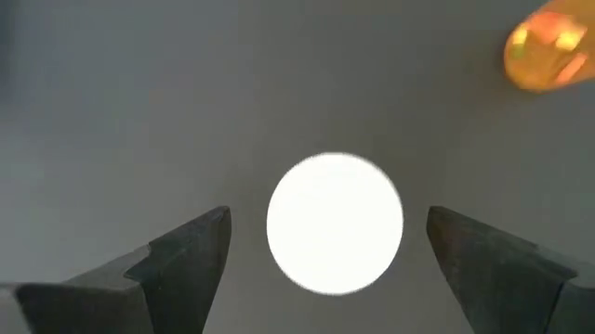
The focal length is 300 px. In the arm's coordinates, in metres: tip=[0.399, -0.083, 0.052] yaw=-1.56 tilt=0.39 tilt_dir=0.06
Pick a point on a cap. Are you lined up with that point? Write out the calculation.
Cap: pixel (336, 223)
Spot straight below the gripper: (327, 222)
Offset right in the picture ≈ 0.002 m
Offset up in the picture ≈ 0.001 m
Picture right, in the arm's axes = (cos(yaw), sin(yaw)) = (cos(-1.56), sin(-1.56)) = (0.011, -1.000)
Picture up, in the arm's axes = (-sin(yaw), cos(yaw)) = (1.000, 0.011)
Move = offset right × picture right + offset up × picture up = 0.002 × (0.011, -1.000) + 0.001 × (1.000, 0.011) = (0.001, -0.002) m
New position = tip + move = (0.399, -0.083) + (0.001, -0.002) = (0.400, -0.085) m
Length of the move = √(0.001² + (-0.002)²) = 0.002 m
Lined up (within 0.02 m)? 0.002 < 0.02, so yes
